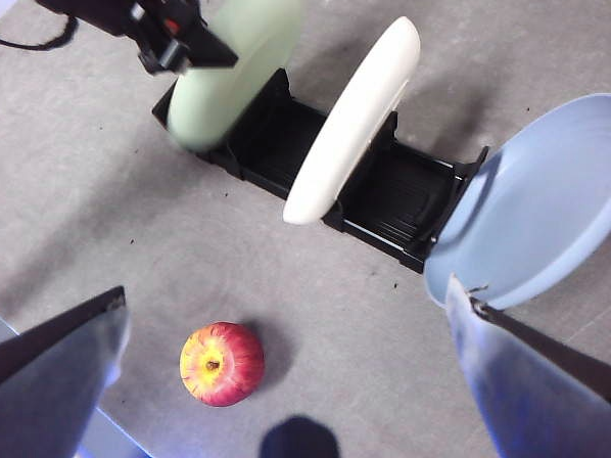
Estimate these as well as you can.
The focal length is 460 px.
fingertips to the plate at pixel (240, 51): 32.4 cm.
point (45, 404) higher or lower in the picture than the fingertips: Lower.
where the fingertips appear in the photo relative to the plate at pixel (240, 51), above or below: Below.
